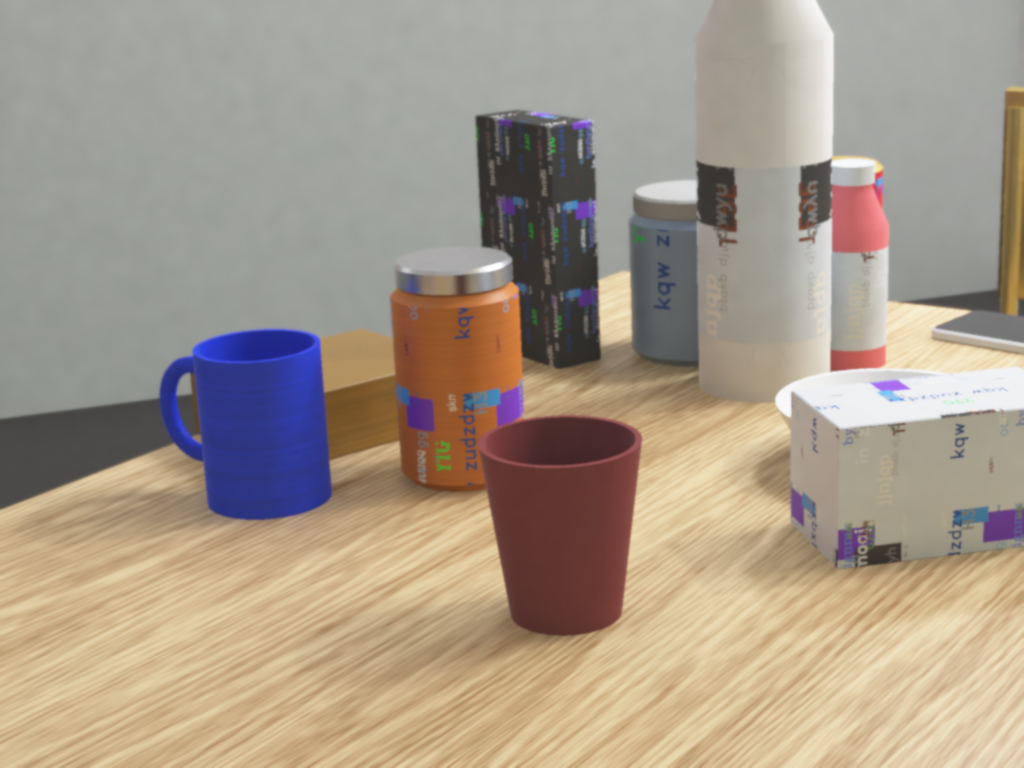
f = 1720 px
depth reading for the cup seen at <562, 518>: 776 millimetres.
which nearer the bottle seen at <857, 269> or the mug seen at <256, 422>: The mug.
nearer item, pixel <941, 433> vs pixel <840, 109>: Pixel <941, 433>.
viewer distance to the box seen at <909, 467>: 853 millimetres.
pixel <820, 561> camera range: 873 millimetres.
camera depth of pixel <406, 412>: 990 millimetres.
pixel <550, 222> to pixel <215, 485> depth separation: 228 millimetres.
